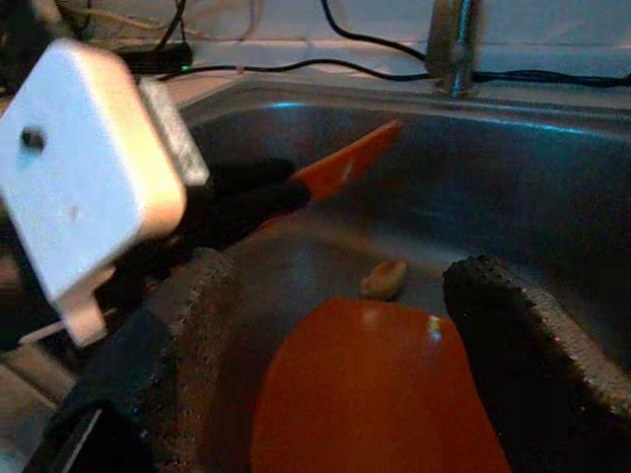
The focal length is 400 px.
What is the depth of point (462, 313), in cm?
9.4
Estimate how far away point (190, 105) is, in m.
0.455
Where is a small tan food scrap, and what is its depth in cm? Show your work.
Pixel: (382, 285)
Opposite edges: (362, 280), (403, 280)
Span in the image = 403 - 362 = 41 px
True span: about 4.6 cm
Distance from the camera = focal length * true span / span in the image = 400 * 4.6 / 41 = 44.9 cm
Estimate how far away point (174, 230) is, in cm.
8.7
